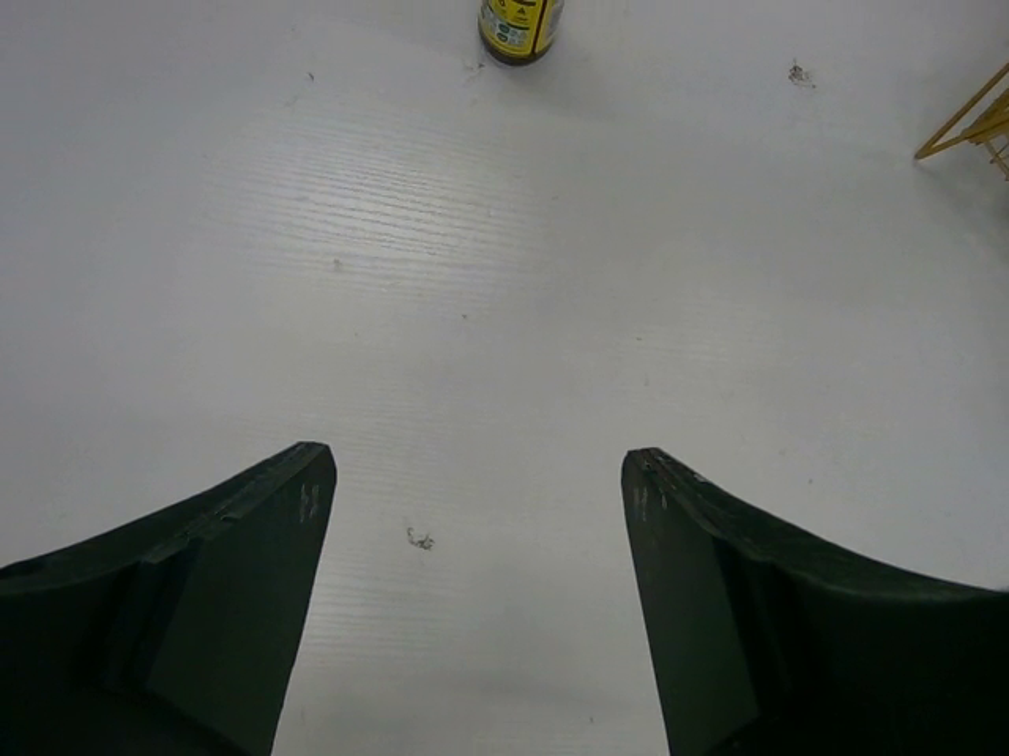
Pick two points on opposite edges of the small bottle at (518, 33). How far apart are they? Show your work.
True size ≈ 4.2 cm
Edge pixels: (480, 33), (555, 33)
Size in the image = 555 - 480 = 75 px
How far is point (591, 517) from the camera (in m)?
0.357
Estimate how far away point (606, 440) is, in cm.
35.8
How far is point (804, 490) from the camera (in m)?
0.370
